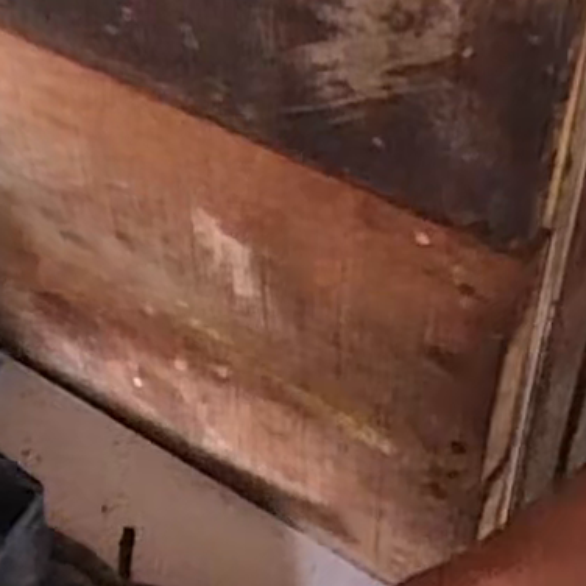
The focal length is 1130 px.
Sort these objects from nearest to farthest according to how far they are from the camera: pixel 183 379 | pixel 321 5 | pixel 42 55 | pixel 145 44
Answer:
pixel 321 5 < pixel 145 44 < pixel 42 55 < pixel 183 379

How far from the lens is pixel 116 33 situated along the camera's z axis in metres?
0.551

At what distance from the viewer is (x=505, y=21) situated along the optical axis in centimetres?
41.1

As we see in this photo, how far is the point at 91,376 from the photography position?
838mm

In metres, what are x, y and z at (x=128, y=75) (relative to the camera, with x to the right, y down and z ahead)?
(-0.083, -0.110, 0.567)

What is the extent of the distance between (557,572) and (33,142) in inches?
15.58

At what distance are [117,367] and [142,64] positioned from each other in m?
0.297

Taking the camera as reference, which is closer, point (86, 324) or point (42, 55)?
point (42, 55)

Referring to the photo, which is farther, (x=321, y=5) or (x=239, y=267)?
(x=239, y=267)

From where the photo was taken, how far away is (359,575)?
770 millimetres

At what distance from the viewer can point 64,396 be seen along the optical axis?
0.869 metres

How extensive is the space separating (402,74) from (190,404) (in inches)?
14.66

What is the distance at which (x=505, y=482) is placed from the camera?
2.075ft

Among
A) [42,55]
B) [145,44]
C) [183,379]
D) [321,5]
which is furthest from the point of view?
[183,379]

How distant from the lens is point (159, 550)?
0.787 metres

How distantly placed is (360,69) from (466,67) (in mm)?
50

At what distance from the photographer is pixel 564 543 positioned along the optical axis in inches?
16.90

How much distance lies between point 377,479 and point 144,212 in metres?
0.214

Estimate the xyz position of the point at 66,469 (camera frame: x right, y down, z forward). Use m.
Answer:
(-0.167, 0.130, 0.821)

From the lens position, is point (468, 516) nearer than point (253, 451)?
Yes

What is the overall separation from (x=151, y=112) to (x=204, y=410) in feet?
0.844

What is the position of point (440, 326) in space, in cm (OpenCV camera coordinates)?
(7.1, 1.6, 54.8)

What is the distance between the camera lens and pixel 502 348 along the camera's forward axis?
0.547 m
